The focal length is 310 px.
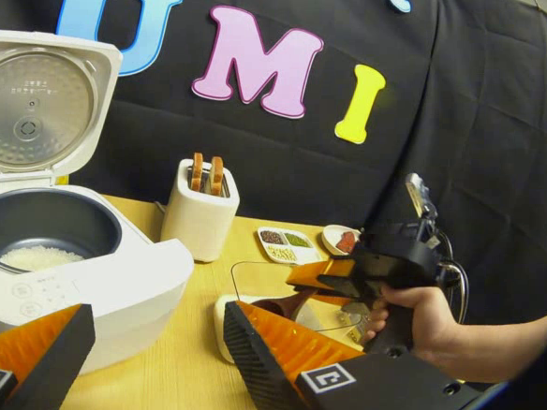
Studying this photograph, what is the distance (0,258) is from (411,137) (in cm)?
128.5

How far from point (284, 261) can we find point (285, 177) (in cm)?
33.5

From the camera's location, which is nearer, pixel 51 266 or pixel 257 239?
pixel 51 266

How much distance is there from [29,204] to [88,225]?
0.097 m

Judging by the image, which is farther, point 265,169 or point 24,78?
point 265,169

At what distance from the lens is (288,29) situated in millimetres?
717

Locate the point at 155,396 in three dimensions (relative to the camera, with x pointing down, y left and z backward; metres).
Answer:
(0.273, 0.109, -0.279)

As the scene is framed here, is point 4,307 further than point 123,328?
No

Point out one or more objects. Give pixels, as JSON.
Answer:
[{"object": "clear rice container", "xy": [275, 297]}, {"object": "worktop", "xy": [155, 409]}]

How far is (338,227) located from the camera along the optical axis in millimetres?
955

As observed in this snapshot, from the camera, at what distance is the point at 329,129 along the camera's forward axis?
915 millimetres

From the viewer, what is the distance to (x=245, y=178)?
2.851 feet

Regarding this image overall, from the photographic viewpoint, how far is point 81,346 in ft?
0.357

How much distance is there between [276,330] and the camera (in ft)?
0.431

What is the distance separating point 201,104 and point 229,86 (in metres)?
0.094

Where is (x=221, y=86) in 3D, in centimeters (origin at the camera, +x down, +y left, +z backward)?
(-34.7, 11.8, -71.5)

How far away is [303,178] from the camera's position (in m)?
0.955

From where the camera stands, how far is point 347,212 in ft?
3.660
